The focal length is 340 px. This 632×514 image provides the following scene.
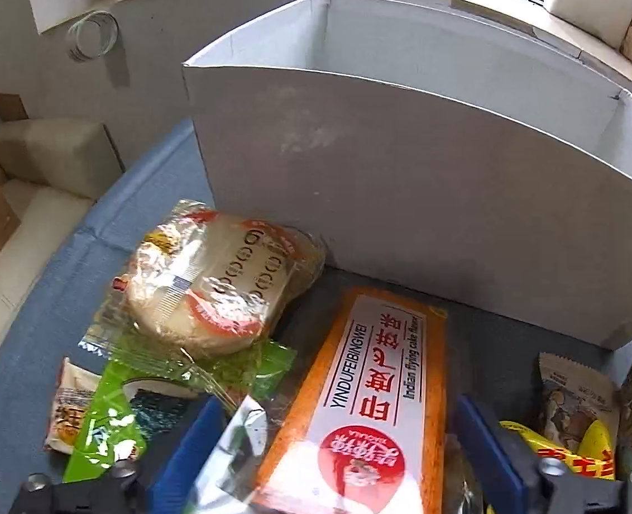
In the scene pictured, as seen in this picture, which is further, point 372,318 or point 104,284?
point 104,284

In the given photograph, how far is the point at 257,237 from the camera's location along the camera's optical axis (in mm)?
157

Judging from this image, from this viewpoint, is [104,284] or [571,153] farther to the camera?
[104,284]

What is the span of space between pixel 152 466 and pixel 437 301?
0.564 feet

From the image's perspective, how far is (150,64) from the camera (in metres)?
0.448

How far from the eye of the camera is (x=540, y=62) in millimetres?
217

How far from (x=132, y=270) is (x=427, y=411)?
0.431 ft

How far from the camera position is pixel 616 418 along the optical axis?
12.3cm

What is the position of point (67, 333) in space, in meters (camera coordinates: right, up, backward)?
(-0.165, -0.043, -0.179)

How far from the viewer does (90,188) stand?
64.1 cm

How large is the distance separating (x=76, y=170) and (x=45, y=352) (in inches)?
23.90

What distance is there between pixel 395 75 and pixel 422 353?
0.261m

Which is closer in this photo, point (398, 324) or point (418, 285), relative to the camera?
point (398, 324)

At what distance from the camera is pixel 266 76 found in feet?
0.389

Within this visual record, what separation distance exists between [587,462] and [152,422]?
18.7cm

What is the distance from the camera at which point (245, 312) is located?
0.129m

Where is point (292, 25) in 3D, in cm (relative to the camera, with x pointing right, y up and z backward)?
(-1.9, 17.1, -21.0)

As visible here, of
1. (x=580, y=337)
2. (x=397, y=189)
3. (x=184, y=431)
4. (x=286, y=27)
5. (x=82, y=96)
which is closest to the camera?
(x=184, y=431)

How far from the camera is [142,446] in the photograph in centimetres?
11.6

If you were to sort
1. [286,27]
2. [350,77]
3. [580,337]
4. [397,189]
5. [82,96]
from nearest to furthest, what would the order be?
[350,77] → [397,189] → [580,337] → [286,27] → [82,96]

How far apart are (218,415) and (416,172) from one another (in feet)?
0.378

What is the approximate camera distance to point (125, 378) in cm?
12.5

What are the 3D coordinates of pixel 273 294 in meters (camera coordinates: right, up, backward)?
(-0.017, -0.015, -0.138)
